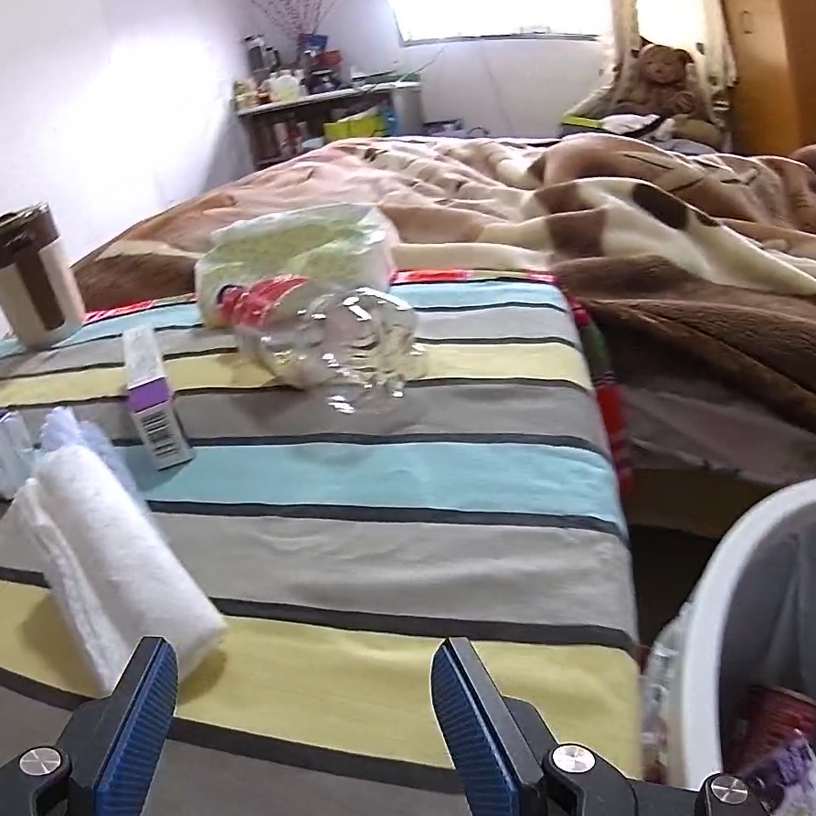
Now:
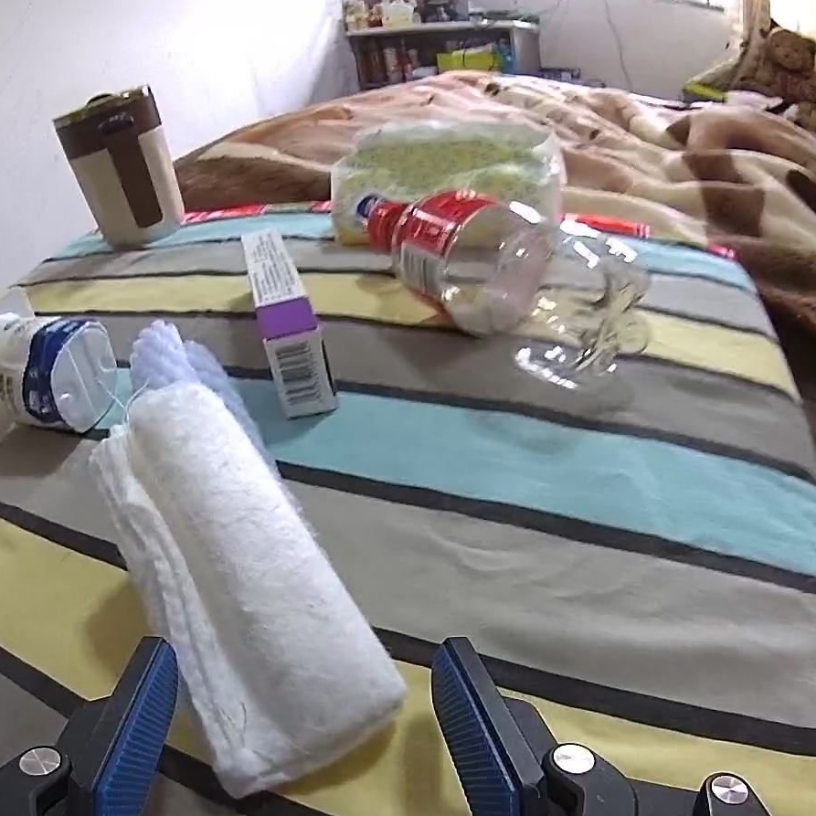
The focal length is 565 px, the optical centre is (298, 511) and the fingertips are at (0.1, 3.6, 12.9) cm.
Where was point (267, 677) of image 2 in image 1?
[131, 622]
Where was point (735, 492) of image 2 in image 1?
[502, 466]
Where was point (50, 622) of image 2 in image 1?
out of view
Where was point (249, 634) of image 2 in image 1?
[117, 595]
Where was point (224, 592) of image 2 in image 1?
[99, 571]
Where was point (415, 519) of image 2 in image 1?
[243, 524]
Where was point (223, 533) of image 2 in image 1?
[97, 534]
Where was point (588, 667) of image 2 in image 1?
[367, 603]
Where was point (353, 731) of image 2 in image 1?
[189, 654]
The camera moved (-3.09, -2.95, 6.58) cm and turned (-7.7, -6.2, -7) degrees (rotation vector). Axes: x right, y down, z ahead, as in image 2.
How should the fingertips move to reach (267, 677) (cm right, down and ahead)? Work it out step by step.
Match in image 1: (131, 622)
Lens distortion: small
Without the rotation = (131, 622) rotated by (7.7, 6.2, 7) degrees = (190, 526)
Disparity in y = 526 − 677 = -151 px
Pixels from centre = 526 − 511 = 15 px
Depth = (focal length × move down − pixels from centre × move ahead) ÷ disparity = (565 × (-2.95) − 15 × 6.58) ÷ (-151) = (-1666.75 − 98.7) ÷ (-151) = -1765.45 ÷ (-151) = 11.7 cm
Right of the camera = (x − centre x) × depth ÷ focal length = (267 − 298) × 11.7 ÷ 565 = -0.6 cm
Down from the camera = (y − centre y) × depth ÷ focal length = (677 − 511) × 11.7 ÷ 565 = 3.4 cm
Offset = (right, down, depth) − fingertips = (-0.6, 3.4, 11.7) − (0.1, 3.6, 12.9) = (-0.7, -0.2, -1.2) cm
If I closed now, would that point be between the fingertips? yes
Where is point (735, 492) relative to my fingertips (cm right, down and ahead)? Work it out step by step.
Match in image 1: (502, 466)
Lens distortion: too large to triangulate
Depth by eye ≈ 14.5 cm
Right of the camera ≈ 14.4 cm
Down from the camera ≈ -0.6 cm
Offset = (right, down, depth) − fingertips = (14.4, -0.6, 14.5) − (0.1, 3.6, 12.9) = (14.3, -4.2, 1.6) cm
If I closed now, would that point be between the fingertips? no
